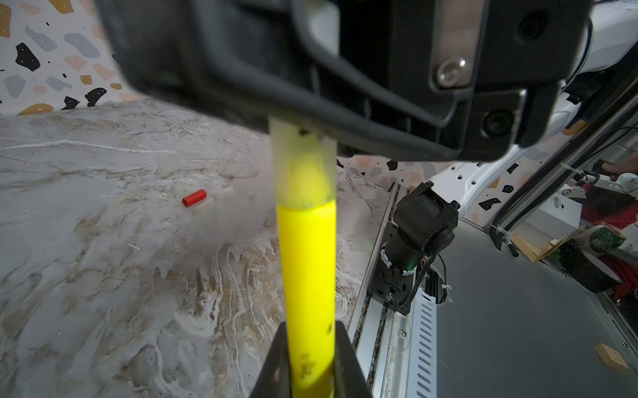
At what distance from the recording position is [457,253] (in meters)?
0.517

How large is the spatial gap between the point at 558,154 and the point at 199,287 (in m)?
0.753

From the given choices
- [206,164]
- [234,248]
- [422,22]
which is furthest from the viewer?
[206,164]

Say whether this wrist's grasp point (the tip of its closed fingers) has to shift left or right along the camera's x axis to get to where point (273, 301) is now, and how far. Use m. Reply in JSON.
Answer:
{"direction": "left", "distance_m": 0.058}

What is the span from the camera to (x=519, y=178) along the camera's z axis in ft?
1.822

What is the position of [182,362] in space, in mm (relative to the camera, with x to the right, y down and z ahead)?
(-141, 152, 237)

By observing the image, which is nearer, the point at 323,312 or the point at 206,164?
the point at 323,312

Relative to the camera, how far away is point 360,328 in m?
0.325

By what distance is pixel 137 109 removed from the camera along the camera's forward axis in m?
0.572

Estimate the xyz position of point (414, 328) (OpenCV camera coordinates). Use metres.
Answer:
(0.152, 0.172, 0.347)

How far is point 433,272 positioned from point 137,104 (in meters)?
0.806

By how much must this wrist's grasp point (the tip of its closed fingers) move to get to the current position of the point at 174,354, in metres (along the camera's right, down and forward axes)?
(-0.151, 0.095, 0.147)

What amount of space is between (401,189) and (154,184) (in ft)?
1.974

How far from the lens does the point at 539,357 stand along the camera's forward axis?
1.244 ft

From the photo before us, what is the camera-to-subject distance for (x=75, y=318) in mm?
238

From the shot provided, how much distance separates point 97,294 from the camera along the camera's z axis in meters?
0.260

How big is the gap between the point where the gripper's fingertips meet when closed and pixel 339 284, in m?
0.282

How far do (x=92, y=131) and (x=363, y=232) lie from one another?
59.0 centimetres

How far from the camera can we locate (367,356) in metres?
0.300

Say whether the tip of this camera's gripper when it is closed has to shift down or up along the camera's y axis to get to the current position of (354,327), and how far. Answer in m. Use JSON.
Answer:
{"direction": "down", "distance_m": 0.107}

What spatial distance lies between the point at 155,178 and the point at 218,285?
246 millimetres

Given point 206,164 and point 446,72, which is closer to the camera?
point 446,72

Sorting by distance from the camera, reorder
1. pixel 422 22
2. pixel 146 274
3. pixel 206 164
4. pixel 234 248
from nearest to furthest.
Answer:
pixel 422 22, pixel 146 274, pixel 234 248, pixel 206 164

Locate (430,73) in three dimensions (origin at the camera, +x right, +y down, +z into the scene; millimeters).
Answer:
(33, -37, 65)

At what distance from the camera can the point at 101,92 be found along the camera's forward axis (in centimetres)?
56.3

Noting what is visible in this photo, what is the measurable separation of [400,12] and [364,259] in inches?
15.42
